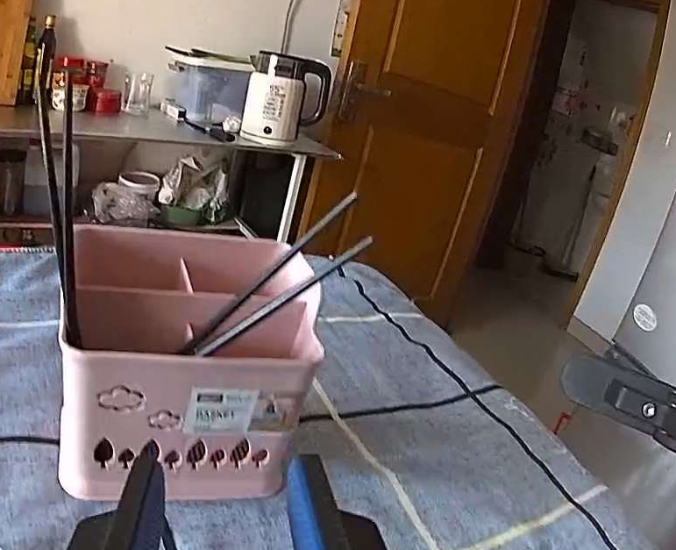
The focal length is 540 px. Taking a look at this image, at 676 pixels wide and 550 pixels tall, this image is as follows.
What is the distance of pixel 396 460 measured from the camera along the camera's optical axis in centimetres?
39.6

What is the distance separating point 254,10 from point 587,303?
2295 mm

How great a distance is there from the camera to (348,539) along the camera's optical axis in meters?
0.087

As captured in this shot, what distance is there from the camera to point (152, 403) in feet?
0.877

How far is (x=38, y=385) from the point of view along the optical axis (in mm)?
342

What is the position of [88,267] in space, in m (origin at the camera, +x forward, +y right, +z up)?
(0.303, -0.151, 0.006)

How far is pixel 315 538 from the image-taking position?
0.088 meters

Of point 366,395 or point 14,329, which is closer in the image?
point 14,329

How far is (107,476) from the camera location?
280 mm

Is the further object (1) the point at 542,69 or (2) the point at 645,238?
(1) the point at 542,69

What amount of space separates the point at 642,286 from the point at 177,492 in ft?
3.272

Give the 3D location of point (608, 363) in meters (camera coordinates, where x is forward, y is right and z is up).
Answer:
(0.188, 0.106, -0.030)

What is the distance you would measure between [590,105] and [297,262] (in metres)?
3.914

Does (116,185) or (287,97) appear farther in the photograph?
(116,185)

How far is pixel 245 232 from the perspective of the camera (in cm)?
164.4

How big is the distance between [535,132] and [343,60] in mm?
2250

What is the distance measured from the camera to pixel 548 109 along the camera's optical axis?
3272mm

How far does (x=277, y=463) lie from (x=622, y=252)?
2796 mm

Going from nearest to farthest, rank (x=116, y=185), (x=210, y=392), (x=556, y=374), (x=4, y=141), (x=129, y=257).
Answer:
1. (x=210, y=392)
2. (x=129, y=257)
3. (x=4, y=141)
4. (x=116, y=185)
5. (x=556, y=374)

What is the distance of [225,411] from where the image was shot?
11.30 inches

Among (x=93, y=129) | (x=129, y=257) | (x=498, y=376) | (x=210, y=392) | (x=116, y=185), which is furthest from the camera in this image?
(x=498, y=376)

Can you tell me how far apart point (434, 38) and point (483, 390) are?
4.372ft

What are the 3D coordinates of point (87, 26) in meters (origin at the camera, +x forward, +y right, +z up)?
(1.317, -0.675, 0.739)
